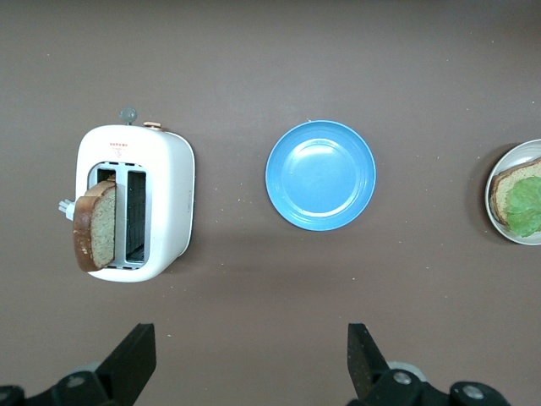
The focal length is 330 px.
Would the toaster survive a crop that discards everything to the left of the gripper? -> No
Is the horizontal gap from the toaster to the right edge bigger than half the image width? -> Yes
